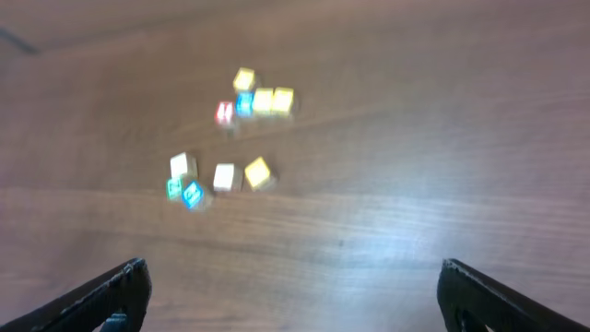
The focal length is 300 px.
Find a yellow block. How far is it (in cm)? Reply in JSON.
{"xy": [281, 106], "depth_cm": 43.6}
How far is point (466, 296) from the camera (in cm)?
7.9
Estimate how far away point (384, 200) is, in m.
0.373
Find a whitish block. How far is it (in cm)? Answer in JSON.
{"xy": [182, 161], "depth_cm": 46.6}
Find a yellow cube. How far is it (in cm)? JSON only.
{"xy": [263, 96], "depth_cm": 45.5}
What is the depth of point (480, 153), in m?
0.354
